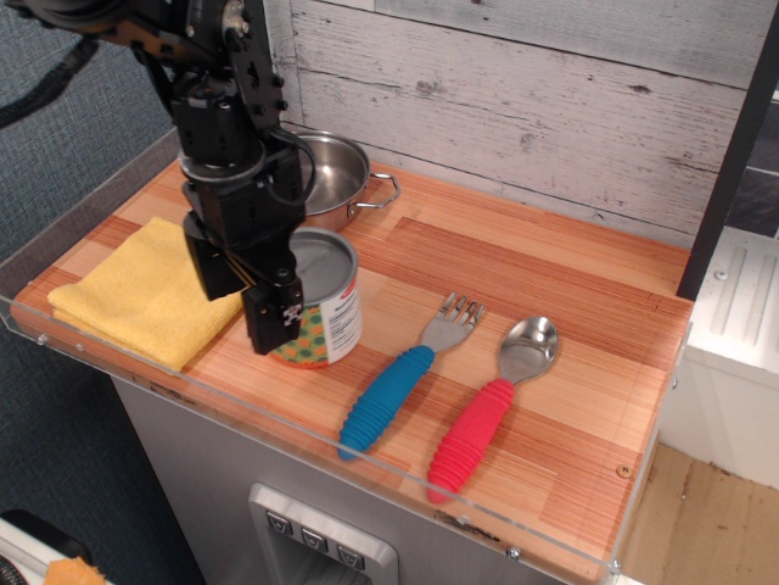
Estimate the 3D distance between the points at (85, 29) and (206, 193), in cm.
13.4
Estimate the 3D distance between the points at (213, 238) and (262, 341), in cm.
5.9
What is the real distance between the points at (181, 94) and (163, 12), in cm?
6.5
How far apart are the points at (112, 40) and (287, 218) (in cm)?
12.8
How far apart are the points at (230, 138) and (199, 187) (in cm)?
4.5
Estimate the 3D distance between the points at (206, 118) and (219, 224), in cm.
5.7
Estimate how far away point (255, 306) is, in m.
0.364
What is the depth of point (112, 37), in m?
0.267
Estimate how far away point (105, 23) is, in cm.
22.6
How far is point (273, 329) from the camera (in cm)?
39.4
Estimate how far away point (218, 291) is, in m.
0.433
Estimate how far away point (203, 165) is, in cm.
33.9
